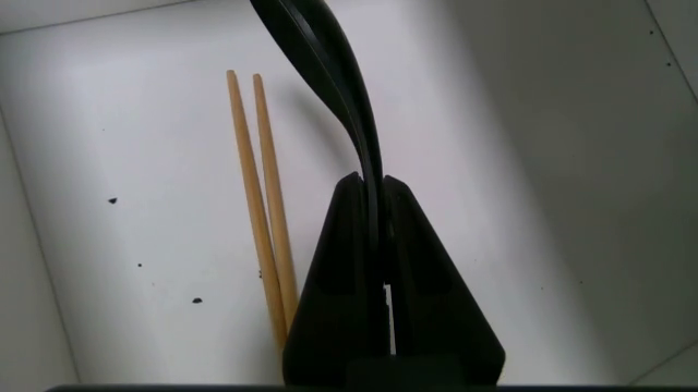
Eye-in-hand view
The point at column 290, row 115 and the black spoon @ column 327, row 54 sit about 0.091 meters from each other.
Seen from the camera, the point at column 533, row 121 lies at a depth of 0.213 meters.
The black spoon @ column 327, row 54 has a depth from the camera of 0.101 meters.
